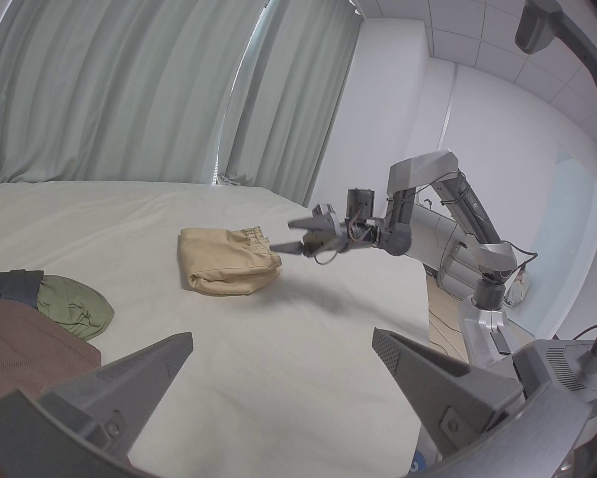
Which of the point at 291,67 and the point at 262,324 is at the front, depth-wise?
the point at 262,324
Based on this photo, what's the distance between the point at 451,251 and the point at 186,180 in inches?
115.4 inches
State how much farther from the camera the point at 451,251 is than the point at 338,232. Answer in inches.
69.1 inches
